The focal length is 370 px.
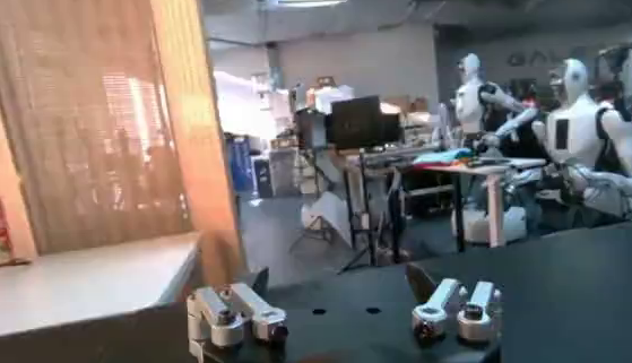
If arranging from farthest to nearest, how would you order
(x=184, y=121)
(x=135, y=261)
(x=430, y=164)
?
1. (x=430, y=164)
2. (x=184, y=121)
3. (x=135, y=261)

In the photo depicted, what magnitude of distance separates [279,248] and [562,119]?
8.747ft

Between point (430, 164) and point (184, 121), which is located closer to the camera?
point (184, 121)

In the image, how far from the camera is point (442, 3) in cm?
670.7

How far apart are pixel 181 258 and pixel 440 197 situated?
12.729 ft

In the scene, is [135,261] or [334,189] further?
[334,189]

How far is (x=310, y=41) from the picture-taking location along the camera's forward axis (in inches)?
267.63

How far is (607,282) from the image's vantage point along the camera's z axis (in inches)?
21.11

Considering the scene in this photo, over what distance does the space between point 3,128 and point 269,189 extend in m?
6.15

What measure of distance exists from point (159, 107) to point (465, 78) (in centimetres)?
266.0

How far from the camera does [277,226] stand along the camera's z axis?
184.98 inches

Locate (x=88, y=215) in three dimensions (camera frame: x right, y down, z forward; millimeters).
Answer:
(-821, 123, 1350)

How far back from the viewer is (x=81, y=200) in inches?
52.70

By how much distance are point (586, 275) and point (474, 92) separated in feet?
9.31

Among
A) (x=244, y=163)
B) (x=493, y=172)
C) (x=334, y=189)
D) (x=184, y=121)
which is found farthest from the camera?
(x=244, y=163)

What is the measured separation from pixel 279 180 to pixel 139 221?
578.9 cm

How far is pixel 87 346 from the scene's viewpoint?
55.9 cm

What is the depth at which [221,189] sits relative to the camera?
111.1cm

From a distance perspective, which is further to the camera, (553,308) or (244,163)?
(244,163)

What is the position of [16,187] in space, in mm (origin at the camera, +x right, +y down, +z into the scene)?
(-1015, 19, 1268)

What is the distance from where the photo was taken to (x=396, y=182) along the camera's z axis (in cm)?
240.9

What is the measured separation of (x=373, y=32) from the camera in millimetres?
6849

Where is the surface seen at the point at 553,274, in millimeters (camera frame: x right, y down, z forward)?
(377, 147, 582)
